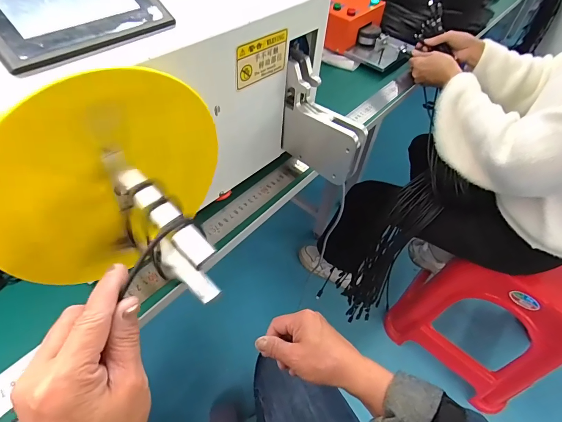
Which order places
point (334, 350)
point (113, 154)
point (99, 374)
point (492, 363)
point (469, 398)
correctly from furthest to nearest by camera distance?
point (492, 363), point (469, 398), point (334, 350), point (113, 154), point (99, 374)

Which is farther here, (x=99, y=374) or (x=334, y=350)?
(x=334, y=350)

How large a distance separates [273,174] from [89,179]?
329mm

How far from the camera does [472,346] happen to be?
1.222 m

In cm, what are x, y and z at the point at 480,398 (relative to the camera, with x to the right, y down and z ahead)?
(57.7, 53.9, 96.8)

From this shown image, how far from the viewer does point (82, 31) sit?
267mm

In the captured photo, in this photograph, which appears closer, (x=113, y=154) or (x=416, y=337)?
(x=113, y=154)

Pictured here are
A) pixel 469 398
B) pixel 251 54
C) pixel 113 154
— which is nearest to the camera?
pixel 113 154

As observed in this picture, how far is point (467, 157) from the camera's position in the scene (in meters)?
0.662

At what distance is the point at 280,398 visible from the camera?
0.555 m

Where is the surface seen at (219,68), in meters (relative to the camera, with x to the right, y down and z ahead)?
(-0.063, -0.147, 0.347)

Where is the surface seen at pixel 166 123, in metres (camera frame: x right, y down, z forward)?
(-0.093, -0.071, 0.273)

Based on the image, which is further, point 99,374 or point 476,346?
point 476,346

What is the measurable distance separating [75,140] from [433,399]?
1.217 ft

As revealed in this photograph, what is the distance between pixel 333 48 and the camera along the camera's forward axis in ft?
2.589

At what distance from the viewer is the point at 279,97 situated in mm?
458

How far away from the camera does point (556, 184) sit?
23.41 inches

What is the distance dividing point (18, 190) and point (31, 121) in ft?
0.157

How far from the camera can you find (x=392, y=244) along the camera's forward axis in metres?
0.869

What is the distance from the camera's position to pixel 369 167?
126.9 cm

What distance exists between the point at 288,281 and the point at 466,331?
0.685 metres

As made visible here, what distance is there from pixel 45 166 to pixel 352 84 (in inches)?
27.37

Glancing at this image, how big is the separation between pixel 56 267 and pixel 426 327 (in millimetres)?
1020
